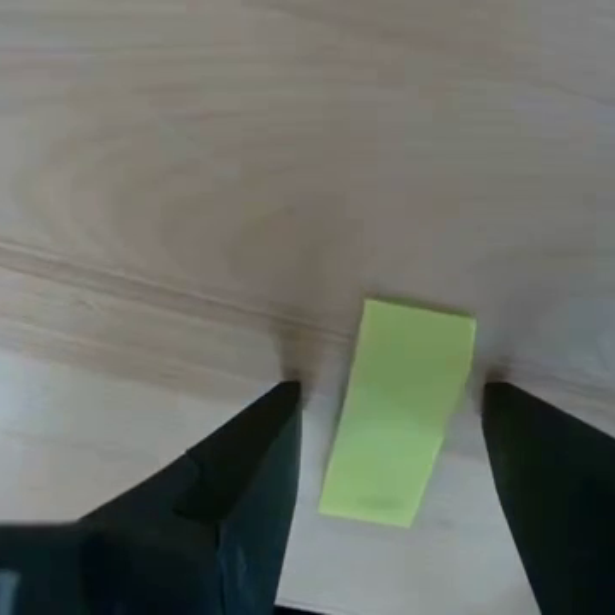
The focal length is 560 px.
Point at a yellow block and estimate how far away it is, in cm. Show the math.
Pixel: (397, 410)
Opposite edges: (342, 402), (447, 427)
Size in the image = √((447 − 342)² + (427 − 402)²) = 108 px
Actual size ≈ 2.1 cm
Distance from the camera = focal length × actual size / size in the image = 560 × 2.1 / 108 = 10.9 cm
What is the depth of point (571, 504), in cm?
7.7
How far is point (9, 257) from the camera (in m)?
0.10
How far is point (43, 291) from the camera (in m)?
0.10
